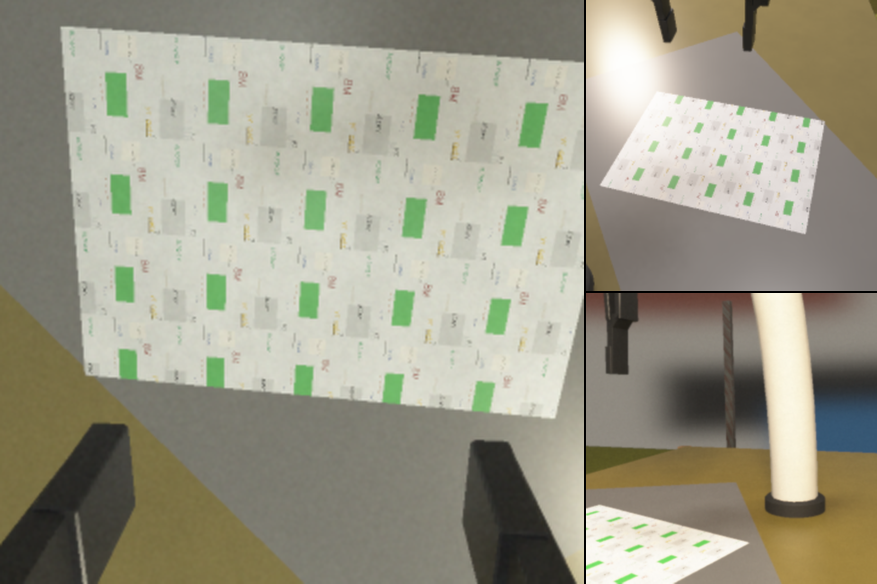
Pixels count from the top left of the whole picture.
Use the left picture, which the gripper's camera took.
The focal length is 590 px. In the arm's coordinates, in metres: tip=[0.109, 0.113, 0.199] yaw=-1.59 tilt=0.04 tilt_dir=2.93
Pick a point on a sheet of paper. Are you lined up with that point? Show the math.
Sheet of paper: pixel (335, 216)
Going straight down, the gripper lands at: (329, 228)
Gap right in the image: about 0.004 m
Gap up in the image: about 0.007 m
Image right, in the arm's axes = (cos(yaw), sin(yaw)) = (cos(-1.59), sin(-1.59)) = (-0.019, -1.000)
Image up, in the arm's axes = (-sin(yaw), cos(yaw)) = (1.000, -0.019)
Move = gap right * image right + gap up * image up = 0.004 * (-0.019, -1.000) + 0.007 * (1.000, -0.019) = (0.007, -0.004) m
New position = tip + move = (0.109, 0.113) + (0.007, -0.004) = (0.116, 0.109) m
Distance to move = sqrt(0.007^2 + (-0.004)^2) = 0.008 m
Lined up (within 0.02 m)? 0.008 < 0.02, so yes
